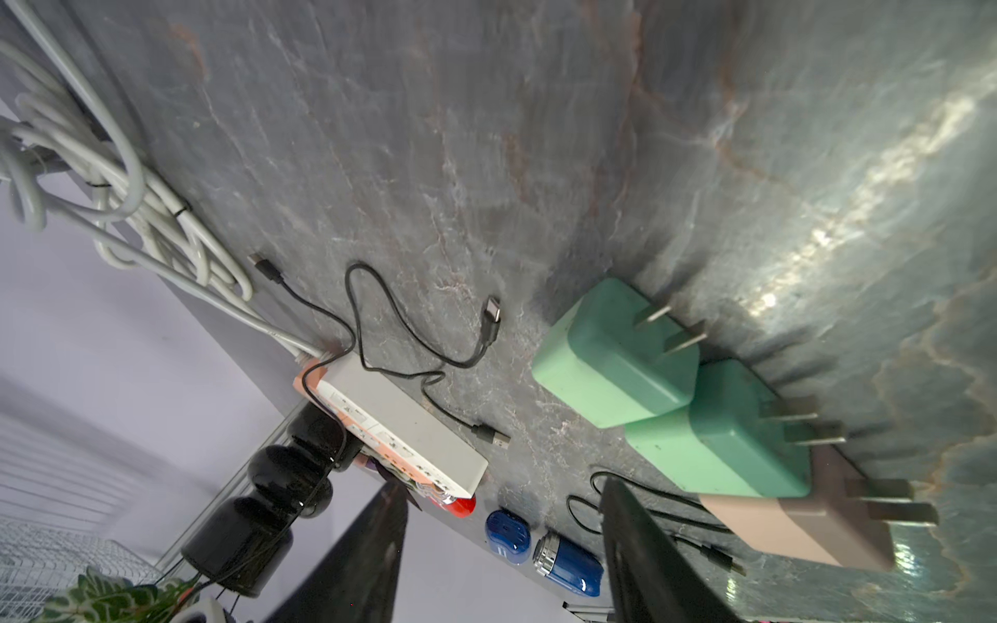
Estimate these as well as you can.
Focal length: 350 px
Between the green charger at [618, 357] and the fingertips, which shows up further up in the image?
the green charger at [618, 357]
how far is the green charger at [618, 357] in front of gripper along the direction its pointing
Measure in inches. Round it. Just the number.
1
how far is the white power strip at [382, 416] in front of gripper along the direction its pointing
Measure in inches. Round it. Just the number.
6
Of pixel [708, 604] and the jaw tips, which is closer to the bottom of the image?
pixel [708, 604]
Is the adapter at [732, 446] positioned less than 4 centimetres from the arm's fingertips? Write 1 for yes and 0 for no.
0
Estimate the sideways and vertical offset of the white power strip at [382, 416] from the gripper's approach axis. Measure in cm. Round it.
left 10; down 12
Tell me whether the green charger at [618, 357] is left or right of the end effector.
right
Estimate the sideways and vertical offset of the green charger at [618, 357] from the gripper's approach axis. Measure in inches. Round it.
right 1; up 1
